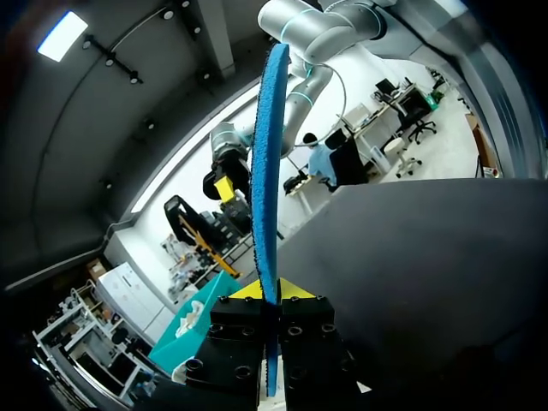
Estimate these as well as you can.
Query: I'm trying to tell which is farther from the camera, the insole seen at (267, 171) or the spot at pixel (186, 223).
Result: The spot at pixel (186, 223), by depth.
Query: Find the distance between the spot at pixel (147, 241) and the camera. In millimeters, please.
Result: It's 3095 millimeters away.
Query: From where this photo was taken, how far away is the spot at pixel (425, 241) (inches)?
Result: Looks like 9.2 inches.
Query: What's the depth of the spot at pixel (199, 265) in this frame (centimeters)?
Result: It's about 289.1 centimeters away.
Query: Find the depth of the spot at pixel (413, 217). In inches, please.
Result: It's roughly 12.0 inches from the lens.
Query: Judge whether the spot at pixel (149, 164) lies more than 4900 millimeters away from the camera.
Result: no
